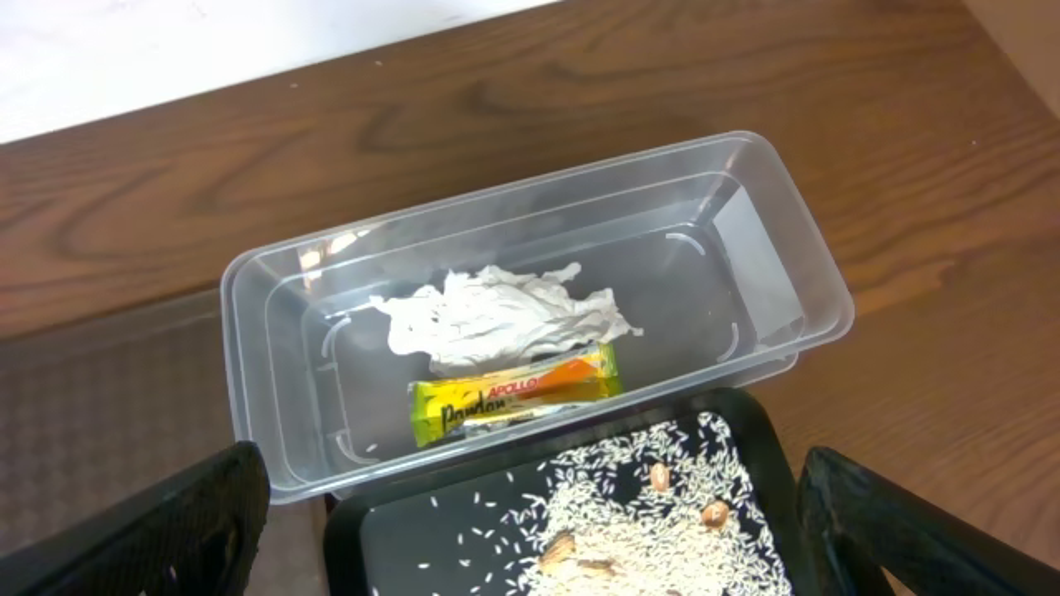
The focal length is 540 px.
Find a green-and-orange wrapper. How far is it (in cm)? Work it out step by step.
Pixel: (519, 393)
Edge pixels: (413, 417), (614, 366)
Apparent span = sqrt((614 - 413)^2 + (417 - 366)^2) = 207 px
Physical span ≈ 13.3 cm
Depth = focal length * physical span / apparent span = 540 * 13.3 / 207 = 34.7 cm
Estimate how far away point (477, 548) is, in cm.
33.6
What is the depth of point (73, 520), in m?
0.335
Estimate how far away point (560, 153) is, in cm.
43.7
